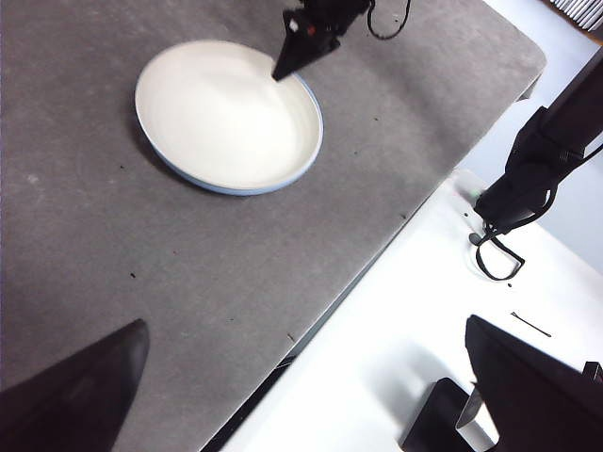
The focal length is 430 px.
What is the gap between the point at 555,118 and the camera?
0.45m

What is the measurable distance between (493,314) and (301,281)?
23.5 centimetres

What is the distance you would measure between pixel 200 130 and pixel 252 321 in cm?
22.9

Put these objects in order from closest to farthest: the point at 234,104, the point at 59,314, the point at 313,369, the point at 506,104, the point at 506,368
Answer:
the point at 506,368
the point at 59,314
the point at 313,369
the point at 234,104
the point at 506,104

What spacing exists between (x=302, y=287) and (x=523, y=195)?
0.28 metres

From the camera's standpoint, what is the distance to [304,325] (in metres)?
0.43

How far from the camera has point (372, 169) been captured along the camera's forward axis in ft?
1.86

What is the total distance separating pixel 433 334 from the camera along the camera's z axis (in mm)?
467

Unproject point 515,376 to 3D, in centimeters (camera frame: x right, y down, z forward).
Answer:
(4.6, 3.3, 9.5)

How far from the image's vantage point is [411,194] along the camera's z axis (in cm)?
56.8

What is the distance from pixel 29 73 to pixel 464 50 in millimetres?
696

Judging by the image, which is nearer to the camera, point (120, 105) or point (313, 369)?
point (313, 369)

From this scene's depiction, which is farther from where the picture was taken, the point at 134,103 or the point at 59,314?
the point at 134,103

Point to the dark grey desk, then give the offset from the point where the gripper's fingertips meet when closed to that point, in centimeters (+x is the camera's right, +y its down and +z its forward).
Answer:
[377, 113], offset (10.0, -19.6, 50.5)

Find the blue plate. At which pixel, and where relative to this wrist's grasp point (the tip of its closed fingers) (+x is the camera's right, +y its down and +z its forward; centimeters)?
[226,187], offset (-8.8, -7.1, 33.2)

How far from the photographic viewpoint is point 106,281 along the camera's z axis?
1.264 feet

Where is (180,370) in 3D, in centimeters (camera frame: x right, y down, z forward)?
(-11.0, 12.4, 36.9)

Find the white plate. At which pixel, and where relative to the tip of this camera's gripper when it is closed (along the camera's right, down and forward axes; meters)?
(222, 113), offset (-0.104, -0.166, 0.392)

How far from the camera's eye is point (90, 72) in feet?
1.62

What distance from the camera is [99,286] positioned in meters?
0.38
